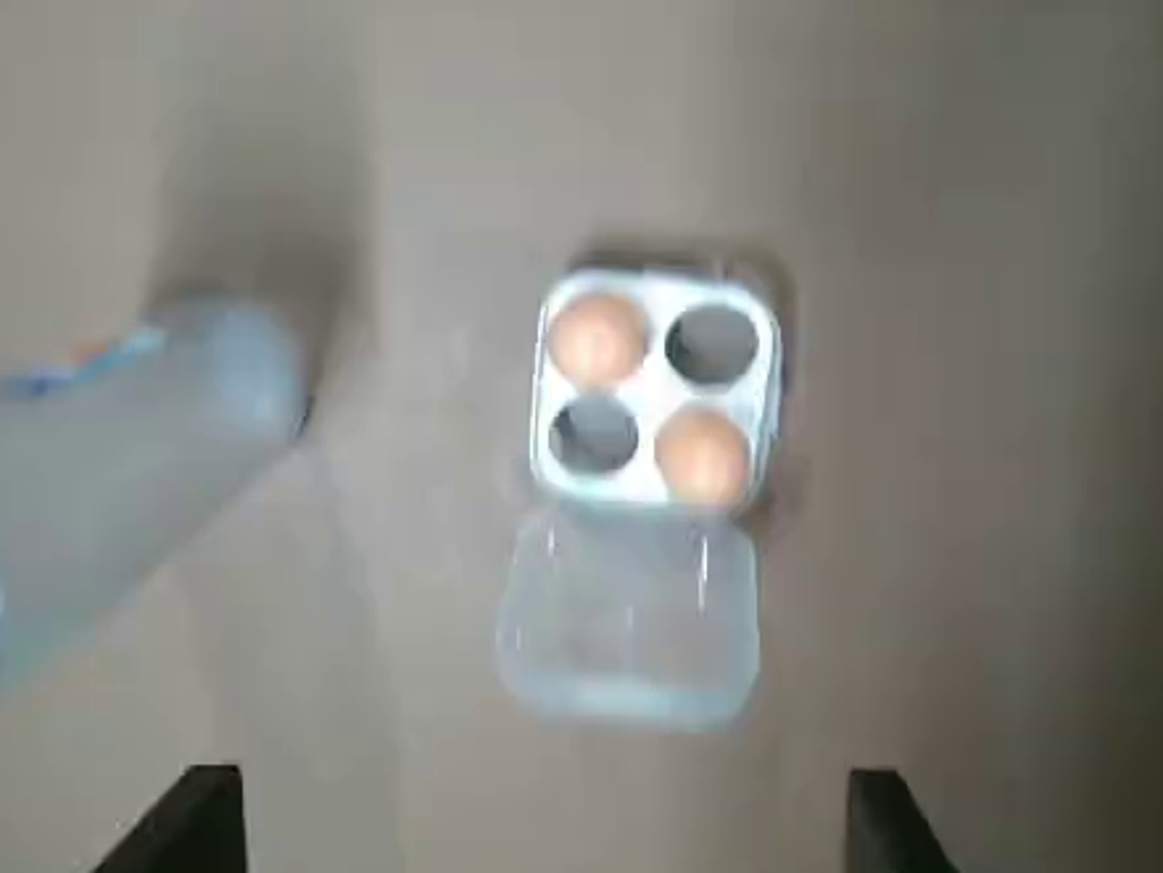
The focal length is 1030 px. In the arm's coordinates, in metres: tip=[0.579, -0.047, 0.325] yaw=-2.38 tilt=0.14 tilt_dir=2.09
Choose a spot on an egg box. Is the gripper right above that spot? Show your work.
Egg box: at (657, 383)
Going straight down, the gripper lands at: (622, 387)
Offset right in the picture ≈ 0.016 m
Offset up in the picture ≈ 0.001 m
Picture right, in the arm's axes = (cos(yaw), sin(yaw)) = (cos(-2.38), sin(-2.38)) = (-0.724, -0.690)
Picture up, in the arm's axes = (-sin(yaw), cos(yaw)) = (0.690, -0.724)
Move = offset right × picture right + offset up × picture up = 0.016 × (-0.724, -0.690) + 0.001 × (0.690, -0.724) = (-0.011, -0.012) m
Goal = tip + move = (0.579, -0.047) + (-0.011, -0.012) = (0.568, -0.059) m
Length of the move = √((-0.011)² + (-0.012)²) = 0.016 m
Lined up (within 0.02 m)? 0.016 < 0.02, so yes
